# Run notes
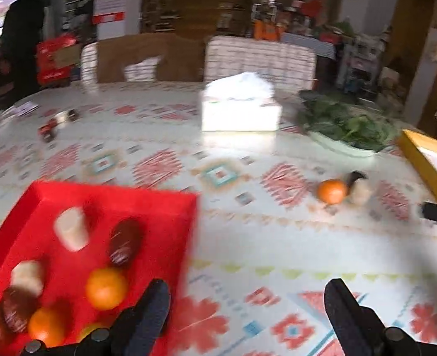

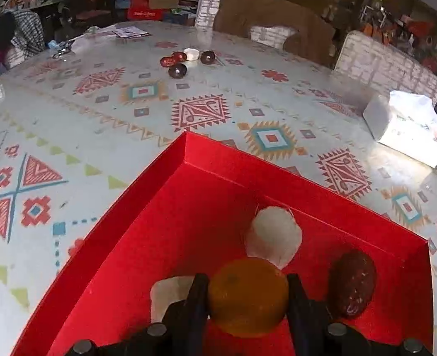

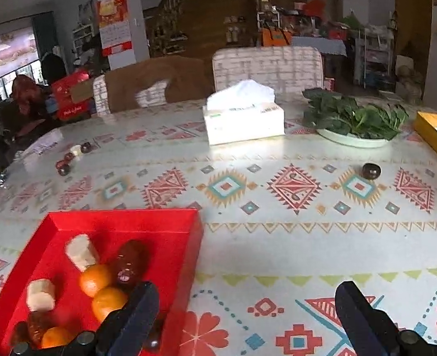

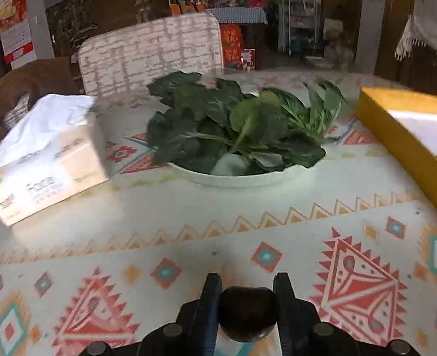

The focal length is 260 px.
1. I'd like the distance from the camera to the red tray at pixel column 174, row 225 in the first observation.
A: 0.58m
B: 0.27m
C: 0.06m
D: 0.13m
B
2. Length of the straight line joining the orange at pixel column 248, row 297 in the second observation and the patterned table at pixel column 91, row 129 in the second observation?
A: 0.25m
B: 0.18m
A
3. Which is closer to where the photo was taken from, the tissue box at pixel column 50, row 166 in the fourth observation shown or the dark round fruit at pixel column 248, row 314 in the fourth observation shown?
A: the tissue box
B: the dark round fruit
B
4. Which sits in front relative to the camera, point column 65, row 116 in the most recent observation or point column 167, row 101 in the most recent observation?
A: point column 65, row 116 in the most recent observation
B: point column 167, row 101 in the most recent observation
A
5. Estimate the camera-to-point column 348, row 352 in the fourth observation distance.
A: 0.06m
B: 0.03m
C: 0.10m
A
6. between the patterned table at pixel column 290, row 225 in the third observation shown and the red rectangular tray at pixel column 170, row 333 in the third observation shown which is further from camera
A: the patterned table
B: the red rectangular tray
A
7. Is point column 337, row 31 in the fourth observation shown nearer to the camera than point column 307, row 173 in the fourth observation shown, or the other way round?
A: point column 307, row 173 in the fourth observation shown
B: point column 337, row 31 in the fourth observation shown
A
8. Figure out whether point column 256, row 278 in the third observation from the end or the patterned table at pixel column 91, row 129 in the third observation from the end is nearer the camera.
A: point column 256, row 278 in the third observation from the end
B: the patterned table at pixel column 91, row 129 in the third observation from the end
A
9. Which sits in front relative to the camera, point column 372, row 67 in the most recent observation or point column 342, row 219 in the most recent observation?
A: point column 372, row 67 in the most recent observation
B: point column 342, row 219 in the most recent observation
B
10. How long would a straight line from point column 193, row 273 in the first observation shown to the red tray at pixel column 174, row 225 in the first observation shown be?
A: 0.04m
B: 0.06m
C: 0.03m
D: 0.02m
B
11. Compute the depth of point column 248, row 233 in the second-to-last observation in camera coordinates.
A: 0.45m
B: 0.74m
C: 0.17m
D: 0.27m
D
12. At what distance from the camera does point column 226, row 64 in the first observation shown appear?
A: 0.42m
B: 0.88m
B
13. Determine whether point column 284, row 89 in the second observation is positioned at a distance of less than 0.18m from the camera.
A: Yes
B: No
B
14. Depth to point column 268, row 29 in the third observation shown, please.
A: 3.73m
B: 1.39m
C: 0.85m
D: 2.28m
D
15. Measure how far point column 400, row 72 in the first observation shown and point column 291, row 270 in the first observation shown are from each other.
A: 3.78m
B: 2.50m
A
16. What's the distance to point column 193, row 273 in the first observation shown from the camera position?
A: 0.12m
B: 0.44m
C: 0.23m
C
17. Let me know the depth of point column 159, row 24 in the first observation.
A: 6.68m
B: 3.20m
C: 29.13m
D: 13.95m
B
